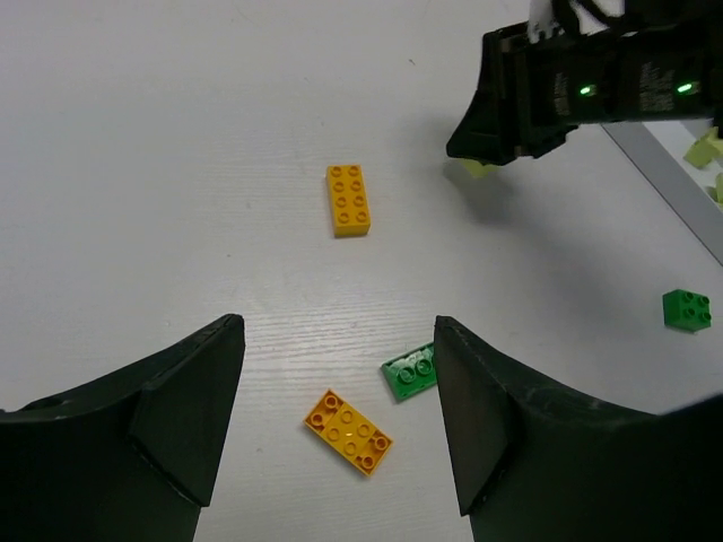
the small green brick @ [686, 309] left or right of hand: right
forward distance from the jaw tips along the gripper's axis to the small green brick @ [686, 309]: 15 centimetres
